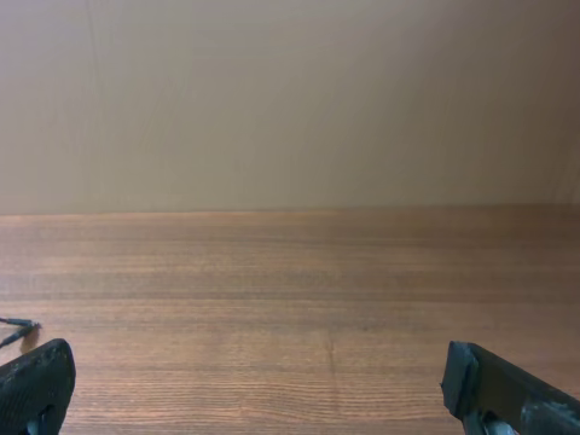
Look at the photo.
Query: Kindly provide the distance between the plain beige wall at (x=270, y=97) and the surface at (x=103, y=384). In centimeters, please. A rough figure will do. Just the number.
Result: 42
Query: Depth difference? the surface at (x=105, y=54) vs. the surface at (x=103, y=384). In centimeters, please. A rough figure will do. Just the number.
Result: 21
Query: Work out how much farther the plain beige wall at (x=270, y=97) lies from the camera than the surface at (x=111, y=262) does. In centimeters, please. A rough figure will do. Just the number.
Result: 8
